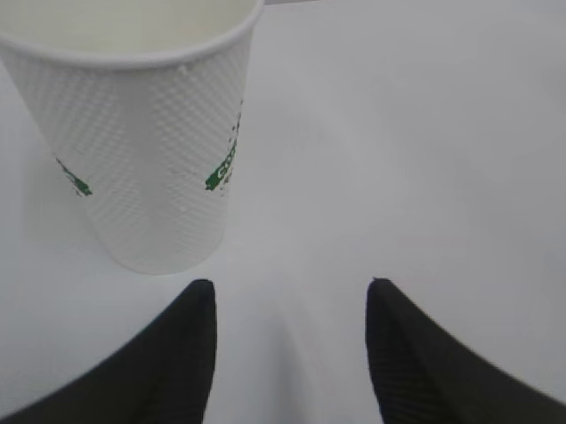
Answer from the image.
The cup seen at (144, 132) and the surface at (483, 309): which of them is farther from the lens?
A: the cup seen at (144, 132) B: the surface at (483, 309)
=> B: the surface at (483, 309)
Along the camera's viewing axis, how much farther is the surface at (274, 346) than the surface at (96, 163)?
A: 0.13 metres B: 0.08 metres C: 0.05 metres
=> C: 0.05 metres
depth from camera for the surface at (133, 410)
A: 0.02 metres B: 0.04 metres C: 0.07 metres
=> C: 0.07 metres
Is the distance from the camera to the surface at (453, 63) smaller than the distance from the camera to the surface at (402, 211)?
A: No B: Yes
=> A: No
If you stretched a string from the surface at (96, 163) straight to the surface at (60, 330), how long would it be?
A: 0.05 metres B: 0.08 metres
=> B: 0.08 metres
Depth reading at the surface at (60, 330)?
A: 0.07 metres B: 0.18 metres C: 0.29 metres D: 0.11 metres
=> B: 0.18 metres
